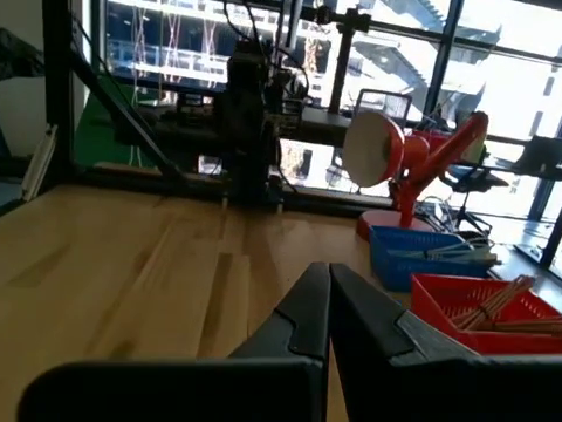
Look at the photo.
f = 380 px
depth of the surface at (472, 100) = 3.704 meters
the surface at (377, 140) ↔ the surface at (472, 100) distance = 3.699 meters
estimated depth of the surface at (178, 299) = 0.430 meters
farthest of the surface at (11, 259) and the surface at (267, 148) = the surface at (267, 148)
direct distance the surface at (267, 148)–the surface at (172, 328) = 0.421 meters
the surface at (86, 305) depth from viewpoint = 0.396 meters
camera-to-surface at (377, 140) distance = 0.608 meters
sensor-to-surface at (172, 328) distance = 0.381 meters
